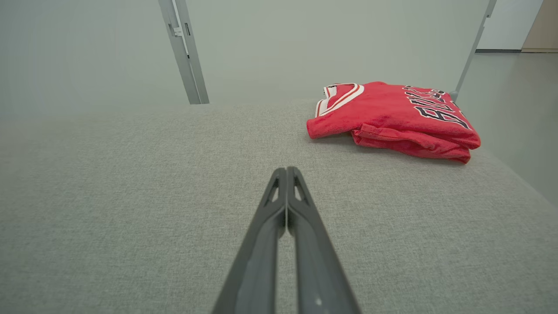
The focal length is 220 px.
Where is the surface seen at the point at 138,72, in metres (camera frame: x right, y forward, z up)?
(-0.481, 0.734, 0.290)

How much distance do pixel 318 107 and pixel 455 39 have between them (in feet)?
2.396

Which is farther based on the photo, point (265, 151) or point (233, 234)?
point (265, 151)

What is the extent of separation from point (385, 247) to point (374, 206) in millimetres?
44

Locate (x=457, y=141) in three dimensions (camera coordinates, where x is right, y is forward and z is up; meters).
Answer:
(0.221, 0.257, 0.017)

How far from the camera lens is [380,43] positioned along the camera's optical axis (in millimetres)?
710

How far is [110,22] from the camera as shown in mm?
644

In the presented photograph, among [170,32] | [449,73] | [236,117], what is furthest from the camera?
[449,73]

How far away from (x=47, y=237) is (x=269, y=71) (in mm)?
694

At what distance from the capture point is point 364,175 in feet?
0.835

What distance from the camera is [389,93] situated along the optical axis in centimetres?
31.9

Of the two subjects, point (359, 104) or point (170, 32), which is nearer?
point (359, 104)

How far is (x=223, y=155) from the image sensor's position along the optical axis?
0.290 metres

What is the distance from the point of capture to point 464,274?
0.553ft

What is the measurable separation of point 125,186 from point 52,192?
94mm

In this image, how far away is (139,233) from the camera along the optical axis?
20.3 centimetres

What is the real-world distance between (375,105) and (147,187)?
12.02 inches

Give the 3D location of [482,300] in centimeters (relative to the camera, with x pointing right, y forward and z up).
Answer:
(15.7, 15.3, -11.0)

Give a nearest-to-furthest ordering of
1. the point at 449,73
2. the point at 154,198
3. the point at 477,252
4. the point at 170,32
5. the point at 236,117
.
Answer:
the point at 477,252
the point at 154,198
the point at 236,117
the point at 170,32
the point at 449,73

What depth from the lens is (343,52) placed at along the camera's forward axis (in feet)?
2.370

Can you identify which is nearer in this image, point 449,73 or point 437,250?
point 437,250

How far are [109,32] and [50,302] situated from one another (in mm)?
794

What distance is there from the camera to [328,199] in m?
0.228
